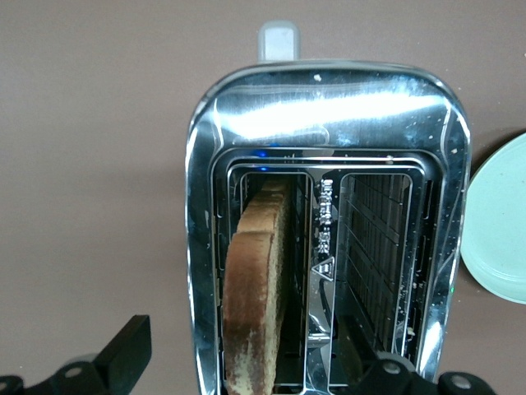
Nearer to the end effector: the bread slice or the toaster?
the bread slice

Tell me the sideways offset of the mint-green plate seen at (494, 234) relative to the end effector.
right: 10.5 inches

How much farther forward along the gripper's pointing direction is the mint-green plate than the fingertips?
7.5 inches

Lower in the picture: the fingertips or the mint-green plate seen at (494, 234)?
the fingertips

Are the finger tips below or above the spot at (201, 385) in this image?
above

